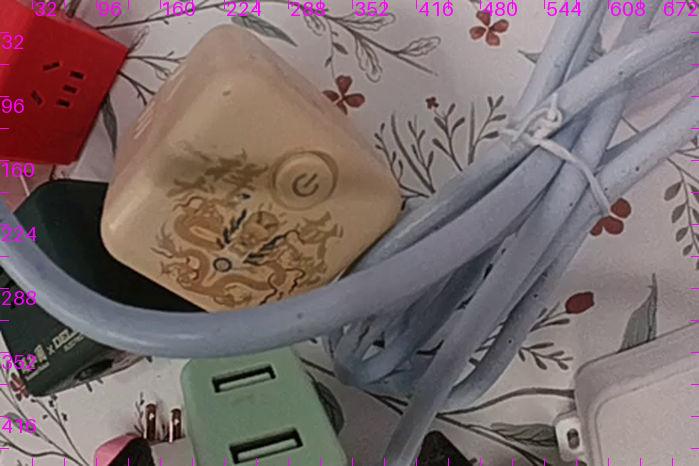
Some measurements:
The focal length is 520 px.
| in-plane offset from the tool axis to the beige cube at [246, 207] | Left by 0.008 metres, up by 0.038 metres. |
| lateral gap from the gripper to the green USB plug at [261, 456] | Left by 0.004 metres. |
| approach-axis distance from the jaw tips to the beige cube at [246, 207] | 0.039 metres. |
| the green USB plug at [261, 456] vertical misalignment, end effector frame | Up by 0.010 metres. |
